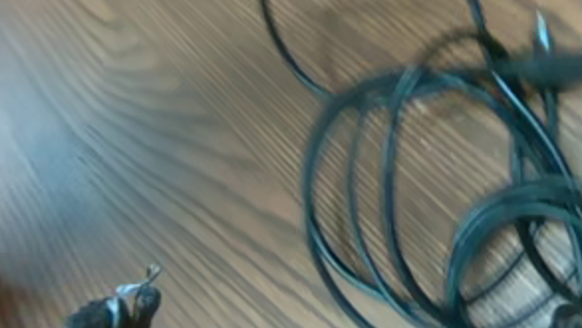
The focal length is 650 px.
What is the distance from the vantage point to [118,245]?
407 millimetres

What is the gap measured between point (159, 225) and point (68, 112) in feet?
0.44

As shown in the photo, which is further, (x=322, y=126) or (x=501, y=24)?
(x=322, y=126)

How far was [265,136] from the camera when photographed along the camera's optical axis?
36.4 cm

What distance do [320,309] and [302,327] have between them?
1.3cm

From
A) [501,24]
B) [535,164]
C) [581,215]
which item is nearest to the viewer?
[581,215]

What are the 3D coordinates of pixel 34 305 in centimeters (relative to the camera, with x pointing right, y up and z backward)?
(-16.1, -8.8, -43.6)

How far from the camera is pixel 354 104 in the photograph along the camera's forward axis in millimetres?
334

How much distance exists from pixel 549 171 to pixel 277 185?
145 millimetres

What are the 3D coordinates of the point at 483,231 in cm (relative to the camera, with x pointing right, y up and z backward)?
(8.3, -2.9, -27.5)

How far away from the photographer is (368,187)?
0.32 m

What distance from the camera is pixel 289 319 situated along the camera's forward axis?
0.33m

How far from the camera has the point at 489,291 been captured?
0.27 m

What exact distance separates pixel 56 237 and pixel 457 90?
283 millimetres

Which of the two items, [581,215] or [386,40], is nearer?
[581,215]

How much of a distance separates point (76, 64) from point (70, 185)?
0.307 feet

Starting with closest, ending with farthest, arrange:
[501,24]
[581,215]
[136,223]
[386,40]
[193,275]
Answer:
[581,215], [501,24], [386,40], [193,275], [136,223]

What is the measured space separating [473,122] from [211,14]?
19.7 centimetres

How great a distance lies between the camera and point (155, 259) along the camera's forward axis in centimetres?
38.7

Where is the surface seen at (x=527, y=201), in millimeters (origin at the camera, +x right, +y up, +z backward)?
(98, -16, -261)

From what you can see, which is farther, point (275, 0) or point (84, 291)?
point (84, 291)

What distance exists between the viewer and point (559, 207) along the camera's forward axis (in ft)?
0.82

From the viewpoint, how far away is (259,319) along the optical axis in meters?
0.34
